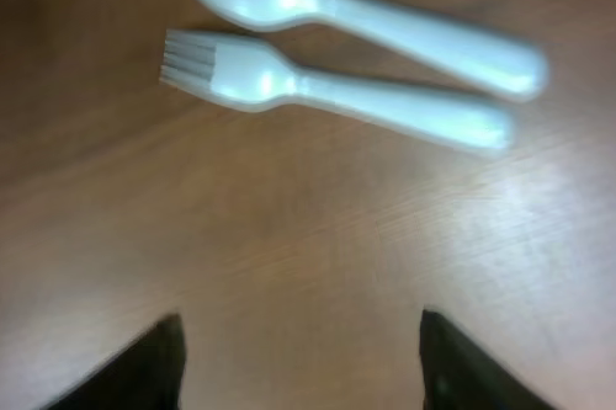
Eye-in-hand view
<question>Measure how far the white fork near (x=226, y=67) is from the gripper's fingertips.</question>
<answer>Estimated at 11.8 cm.</answer>
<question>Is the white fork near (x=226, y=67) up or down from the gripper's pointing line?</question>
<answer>You'd move up.</answer>
